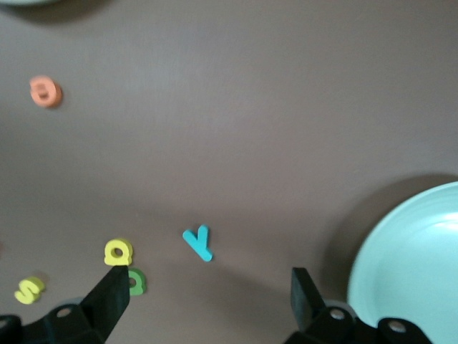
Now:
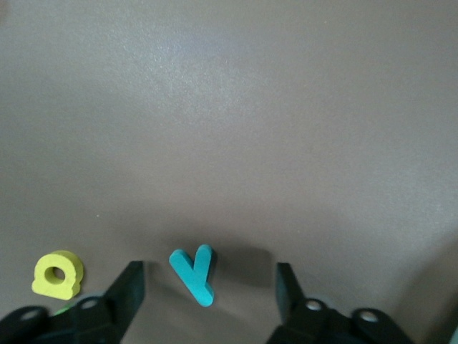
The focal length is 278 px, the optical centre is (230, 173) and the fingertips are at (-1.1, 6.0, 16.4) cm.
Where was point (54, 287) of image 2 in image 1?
[117, 260]
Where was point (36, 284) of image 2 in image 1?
[106, 259]
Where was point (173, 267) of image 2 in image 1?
[185, 240]
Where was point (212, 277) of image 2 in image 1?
[210, 243]
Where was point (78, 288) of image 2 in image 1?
[130, 260]
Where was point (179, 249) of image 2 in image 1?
[188, 229]
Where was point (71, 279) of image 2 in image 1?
[126, 254]
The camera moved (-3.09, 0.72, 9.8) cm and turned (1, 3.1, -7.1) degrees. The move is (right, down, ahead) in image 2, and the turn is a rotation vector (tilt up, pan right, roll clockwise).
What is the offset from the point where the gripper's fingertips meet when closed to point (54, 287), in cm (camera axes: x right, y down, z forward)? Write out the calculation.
Same point in image 1: (117, 260)
Lens distortion: small
With the camera's turn undone = (117, 260) rotated by (-1, -3.1, 7.1) degrees = (88, 252)
Shift in y = 252 - 287 = -35 px
Pixels from centre = 252 - 173 = 79 px
Depth = (focal length · move down - pixels from centre · move ahead) / shift = (278 · 0.72 - 79 · 9.8) / (-35) = (200.16 - 774.2) / (-35) = -574.04 / (-35) = 16.4 cm
Right of the camera ≈ -10.6 cm
Down from the camera ≈ 6.8 cm
Offset = (right, down, depth) - fingertips = (-10.6, 6.8, 16.4) - (-1.1, 6.0, 16.4) = (-9.5, 0.8, 0.0) cm
Between the fingers? no
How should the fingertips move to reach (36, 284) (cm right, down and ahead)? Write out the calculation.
Same point in image 1: (106, 259)
Lens distortion: small
With the camera's turn undone = (106, 259) rotated by (-1, -3.1, 7.1) degrees = (76, 249)
Shift in x = 76 - 36 = 40 px
Pixels from centre = 76 - 230 = -154 px
Depth = (focal length · move right - pixels from centre · move ahead) / shift = (278 · (-3.09) - (-154) · 9.8) / 40 = (-859.02 - (-1509.2)) / 40 = 650.18 / 40 = 16.3 cm
Right of the camera ≈ -11.5 cm
Down from the camera ≈ 6.6 cm
Offset = (right, down, depth) - fingertips = (-11.5, 6.6, 16.3) - (-1.1, 6.0, 16.4) = (-10.4, 0.6, -0.1) cm
Between the fingers? no
